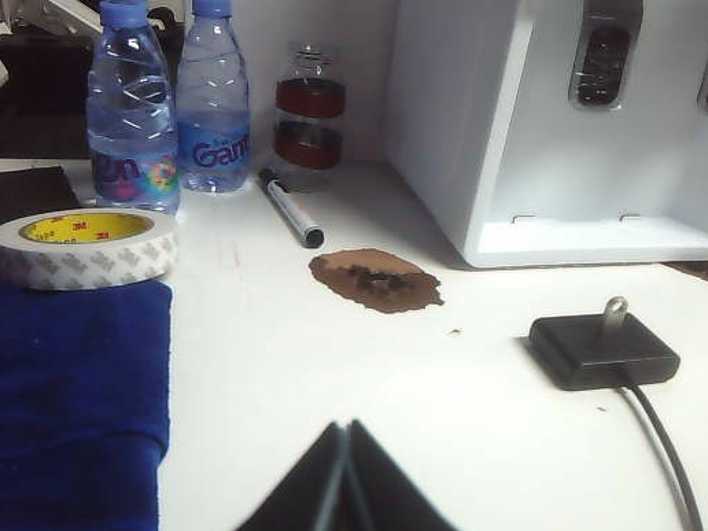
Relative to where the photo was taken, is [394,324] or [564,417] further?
[394,324]

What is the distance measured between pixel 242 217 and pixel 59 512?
0.301 metres

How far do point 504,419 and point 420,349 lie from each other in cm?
7.0

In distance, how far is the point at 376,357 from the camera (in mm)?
374

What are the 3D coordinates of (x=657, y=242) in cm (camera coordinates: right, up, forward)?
(24.9, 1.9, 51.9)

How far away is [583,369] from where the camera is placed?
1.163ft

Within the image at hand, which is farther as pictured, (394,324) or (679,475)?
(394,324)

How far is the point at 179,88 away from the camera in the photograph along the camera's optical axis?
533mm

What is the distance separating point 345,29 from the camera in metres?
0.606

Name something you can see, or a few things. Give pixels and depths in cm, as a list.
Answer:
- blue cloth (18, 423): 28.8 cm
- tape roll (83, 246): 37.2 cm
- box (603, 353): 36.5 cm

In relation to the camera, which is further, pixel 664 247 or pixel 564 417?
pixel 664 247

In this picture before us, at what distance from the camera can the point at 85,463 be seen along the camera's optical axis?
10.84 inches

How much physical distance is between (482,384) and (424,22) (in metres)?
0.329

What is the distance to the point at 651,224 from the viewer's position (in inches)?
21.46

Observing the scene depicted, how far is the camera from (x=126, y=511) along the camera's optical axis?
10.25 inches

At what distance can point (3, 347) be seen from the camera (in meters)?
0.328

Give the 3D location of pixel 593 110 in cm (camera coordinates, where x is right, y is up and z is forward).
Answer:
(16.2, 10.5, 43.0)

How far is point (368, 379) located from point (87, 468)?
0.503 feet
